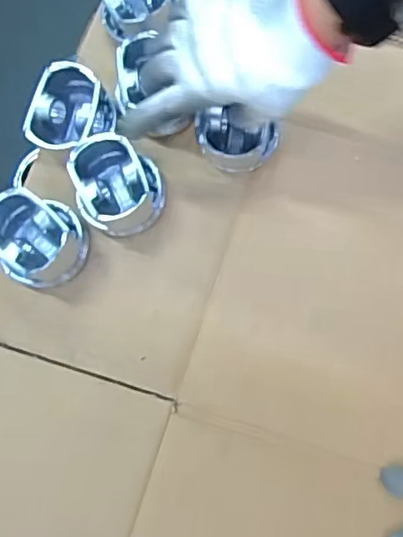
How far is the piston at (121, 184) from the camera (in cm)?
47.4
